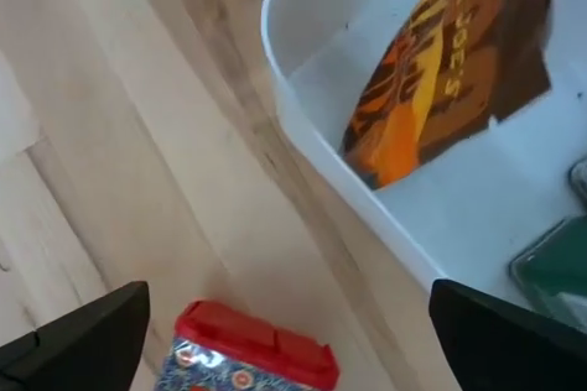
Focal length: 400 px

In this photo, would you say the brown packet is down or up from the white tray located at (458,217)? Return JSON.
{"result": "up"}
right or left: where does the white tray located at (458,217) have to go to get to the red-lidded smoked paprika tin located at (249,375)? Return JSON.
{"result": "left"}
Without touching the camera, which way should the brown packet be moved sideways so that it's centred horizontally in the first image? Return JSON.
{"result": "left"}
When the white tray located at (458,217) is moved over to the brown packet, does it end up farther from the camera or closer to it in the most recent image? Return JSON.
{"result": "closer"}
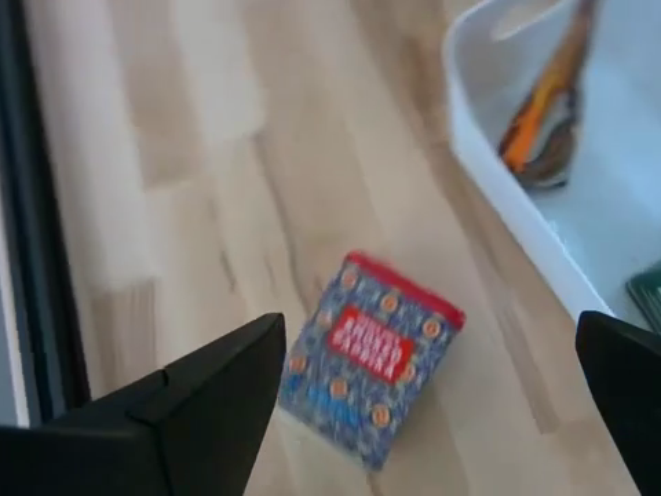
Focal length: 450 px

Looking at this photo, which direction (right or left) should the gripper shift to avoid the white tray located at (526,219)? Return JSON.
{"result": "left"}
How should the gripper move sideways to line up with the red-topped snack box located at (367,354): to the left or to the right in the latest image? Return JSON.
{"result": "left"}
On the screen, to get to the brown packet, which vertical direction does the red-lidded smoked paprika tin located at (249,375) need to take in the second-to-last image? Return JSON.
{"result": "up"}
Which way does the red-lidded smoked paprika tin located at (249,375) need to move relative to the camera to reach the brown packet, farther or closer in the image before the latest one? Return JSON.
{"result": "closer"}
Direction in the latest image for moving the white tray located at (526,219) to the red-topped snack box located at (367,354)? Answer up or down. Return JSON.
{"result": "down"}
